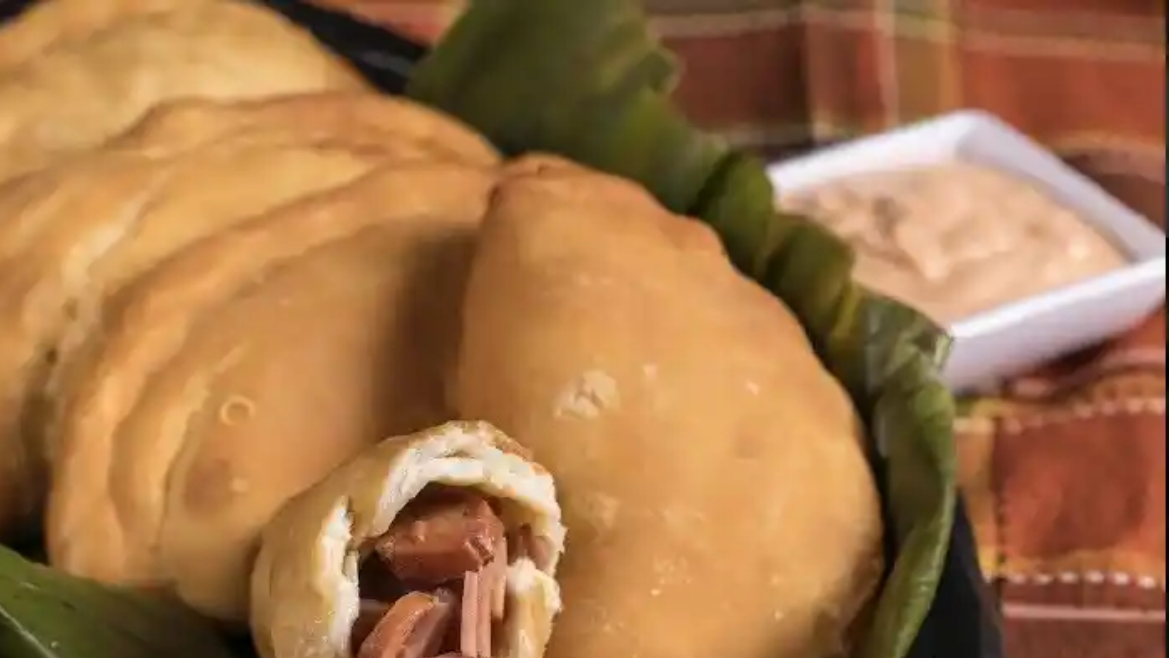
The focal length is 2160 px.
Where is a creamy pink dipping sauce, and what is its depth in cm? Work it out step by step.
Pixel: (957, 236)
Endpoints: (782, 206), (1124, 260)
Span in the image = √((1124 - 782)² + (260 - 206)²) = 346 px
Actual span ≈ 10.1 cm
Depth = focal length · actual span / span in the image = 2160 · 10.1 / 346 = 63.1 cm
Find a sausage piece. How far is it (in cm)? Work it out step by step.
Pixel: (441, 538)
Endpoints: (381, 556), (499, 519)
Span in the image = √((499 - 381)² + (556 - 519)²) = 124 px
Actual span ≈ 2.2 cm
Depth = focal length · actual span / span in the image = 2160 · 2.2 / 124 = 38.3 cm
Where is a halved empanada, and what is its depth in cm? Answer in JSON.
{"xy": [417, 627], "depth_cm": 37.2}
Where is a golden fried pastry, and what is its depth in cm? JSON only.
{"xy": [667, 471], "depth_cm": 41.9}
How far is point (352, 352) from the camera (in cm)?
44.5
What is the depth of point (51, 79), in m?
0.518
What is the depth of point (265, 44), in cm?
54.2
